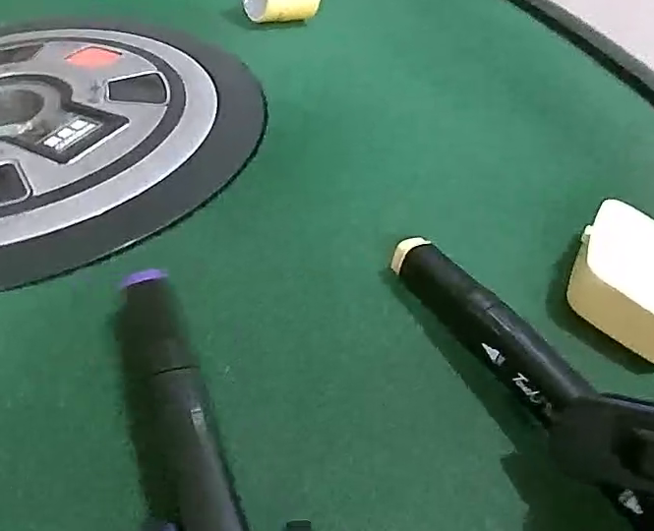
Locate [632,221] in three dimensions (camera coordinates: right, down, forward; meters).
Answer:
(0.116, -0.021, 0.210)

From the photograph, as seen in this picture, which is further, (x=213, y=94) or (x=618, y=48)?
(x=618, y=48)

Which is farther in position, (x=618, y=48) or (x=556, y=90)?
(x=618, y=48)

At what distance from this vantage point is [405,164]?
0.241 meters

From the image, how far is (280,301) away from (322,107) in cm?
12.3

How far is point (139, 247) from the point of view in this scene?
0.183m

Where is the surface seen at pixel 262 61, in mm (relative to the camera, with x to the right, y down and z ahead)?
(-29, -105, 295)

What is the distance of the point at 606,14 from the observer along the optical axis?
1.080 metres

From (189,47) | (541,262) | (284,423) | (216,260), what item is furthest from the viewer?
(189,47)

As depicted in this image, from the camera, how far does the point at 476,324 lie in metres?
0.164

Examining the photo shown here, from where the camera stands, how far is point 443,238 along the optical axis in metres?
0.210

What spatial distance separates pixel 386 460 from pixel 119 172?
138 mm

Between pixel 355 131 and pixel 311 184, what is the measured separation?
47mm

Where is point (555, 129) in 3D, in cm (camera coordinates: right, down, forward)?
(12.0, -7.4, 29.8)

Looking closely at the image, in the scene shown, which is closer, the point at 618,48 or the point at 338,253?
the point at 338,253

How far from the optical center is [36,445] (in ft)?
0.420

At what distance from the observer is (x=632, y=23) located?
1.029 m

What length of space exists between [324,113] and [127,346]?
0.149 meters

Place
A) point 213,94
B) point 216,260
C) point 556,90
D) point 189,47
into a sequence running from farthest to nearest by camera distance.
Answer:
point 556,90, point 189,47, point 213,94, point 216,260

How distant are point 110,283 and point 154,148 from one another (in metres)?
0.073

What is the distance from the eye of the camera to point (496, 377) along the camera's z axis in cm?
16.2

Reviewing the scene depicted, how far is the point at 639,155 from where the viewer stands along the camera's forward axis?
30.3 centimetres

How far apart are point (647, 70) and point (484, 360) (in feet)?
1.244
